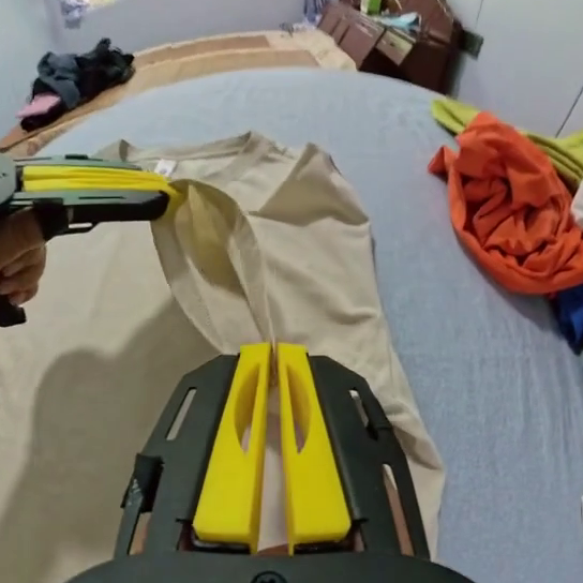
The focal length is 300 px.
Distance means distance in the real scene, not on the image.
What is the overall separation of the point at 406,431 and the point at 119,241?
409 mm

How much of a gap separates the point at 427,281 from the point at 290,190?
0.19 meters

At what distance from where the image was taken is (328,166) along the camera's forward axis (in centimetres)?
34.9

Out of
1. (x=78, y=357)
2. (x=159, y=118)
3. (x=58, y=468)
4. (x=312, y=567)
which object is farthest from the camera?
(x=159, y=118)

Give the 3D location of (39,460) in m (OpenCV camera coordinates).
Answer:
(-0.267, 0.159, 0.206)

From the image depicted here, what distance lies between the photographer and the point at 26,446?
212mm

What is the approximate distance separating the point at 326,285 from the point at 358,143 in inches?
13.27

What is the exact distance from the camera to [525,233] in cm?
32.5

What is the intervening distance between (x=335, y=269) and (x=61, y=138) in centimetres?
80.2

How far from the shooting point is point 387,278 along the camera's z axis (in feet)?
1.12

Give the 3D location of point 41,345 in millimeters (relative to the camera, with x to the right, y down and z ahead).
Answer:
(-303, 48, 280)

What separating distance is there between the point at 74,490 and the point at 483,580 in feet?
1.37

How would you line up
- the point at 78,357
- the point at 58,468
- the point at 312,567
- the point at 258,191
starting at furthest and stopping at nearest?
the point at 258,191, the point at 78,357, the point at 58,468, the point at 312,567

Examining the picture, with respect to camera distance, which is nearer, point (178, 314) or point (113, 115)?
point (178, 314)

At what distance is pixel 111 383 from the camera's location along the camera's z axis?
0.26 metres

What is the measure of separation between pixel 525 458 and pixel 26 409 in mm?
560

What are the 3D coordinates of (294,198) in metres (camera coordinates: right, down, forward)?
(0.004, -0.114, 0.363)

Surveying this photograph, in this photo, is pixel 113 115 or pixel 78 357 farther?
pixel 113 115

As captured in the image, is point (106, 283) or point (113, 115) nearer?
point (106, 283)

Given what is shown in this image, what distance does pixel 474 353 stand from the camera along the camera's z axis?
0.960ft

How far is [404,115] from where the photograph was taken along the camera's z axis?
0.61m

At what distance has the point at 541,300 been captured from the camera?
341mm

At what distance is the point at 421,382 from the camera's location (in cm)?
27.3
